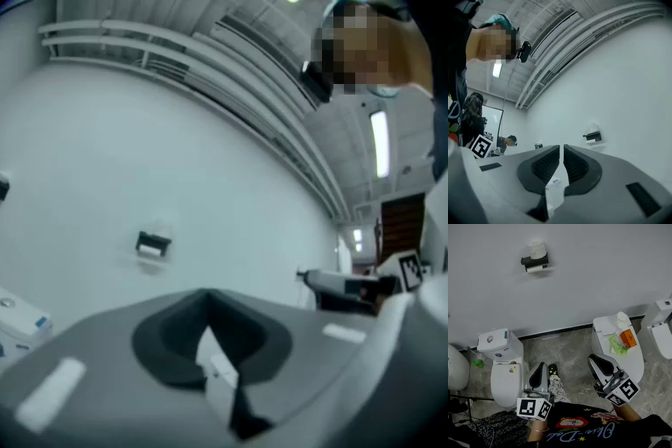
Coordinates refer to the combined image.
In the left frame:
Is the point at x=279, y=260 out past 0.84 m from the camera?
yes

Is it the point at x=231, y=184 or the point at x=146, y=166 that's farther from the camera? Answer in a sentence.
The point at x=231, y=184 is further away.

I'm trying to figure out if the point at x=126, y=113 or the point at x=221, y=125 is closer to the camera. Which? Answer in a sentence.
The point at x=126, y=113 is closer to the camera.

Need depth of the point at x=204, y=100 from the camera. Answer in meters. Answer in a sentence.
I'd estimate 1.023 m.

